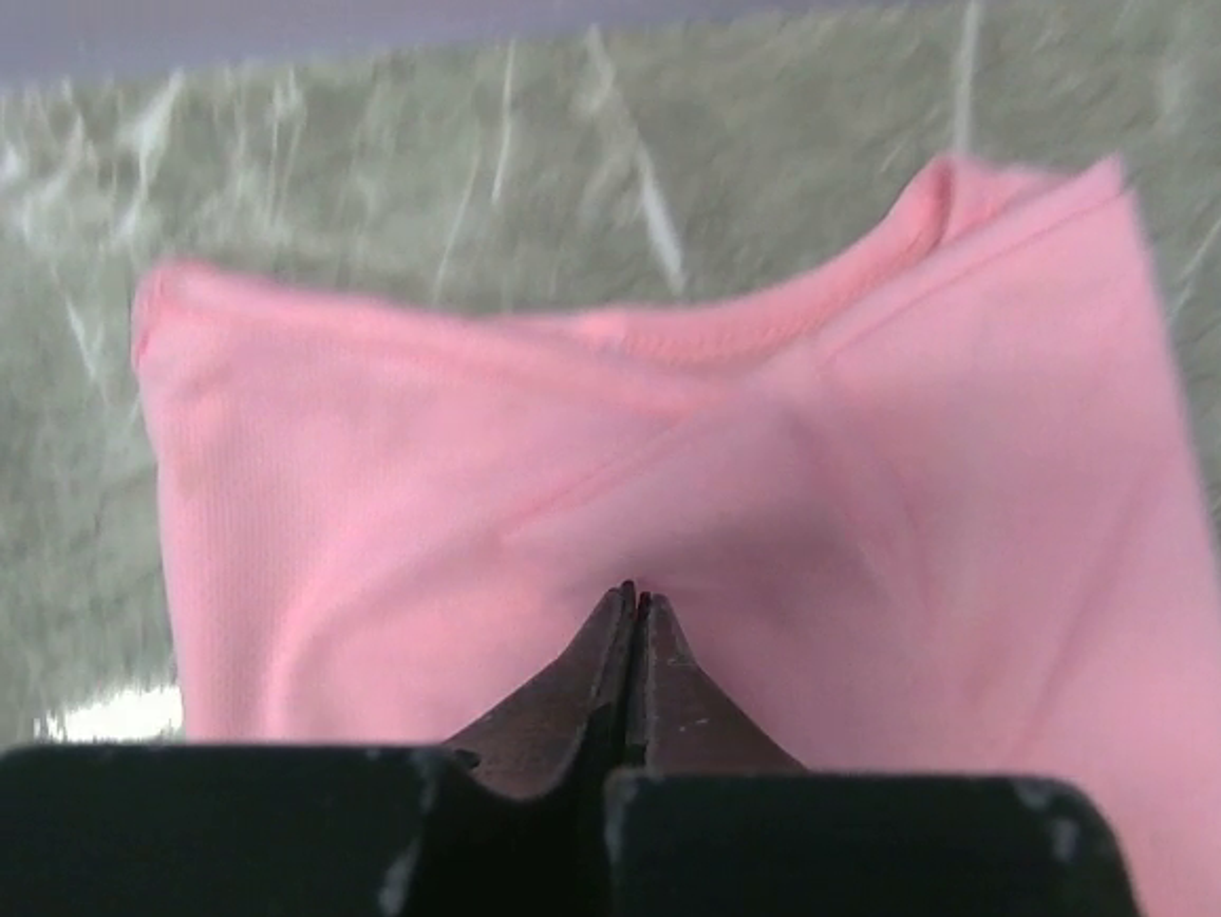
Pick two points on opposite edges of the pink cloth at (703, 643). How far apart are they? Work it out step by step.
Real size ≈ 21.1 cm
Opposite edges: (185, 713), (1217, 574)
Size in pixels = √((1217 − 185)² + (713 − 574)²) = 1041 px
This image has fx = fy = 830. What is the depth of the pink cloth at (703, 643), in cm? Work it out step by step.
Depth = focal length × real size / size in pixels = 830 × 21.1 / 1041 = 16.8 cm
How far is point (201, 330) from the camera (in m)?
0.157
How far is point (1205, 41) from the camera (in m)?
0.203
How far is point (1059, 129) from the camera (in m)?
0.194
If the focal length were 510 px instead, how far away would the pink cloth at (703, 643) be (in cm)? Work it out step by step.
Depth = focal length × real size / size in pixels = 510 × 21.1 / 1041 = 10.3 cm
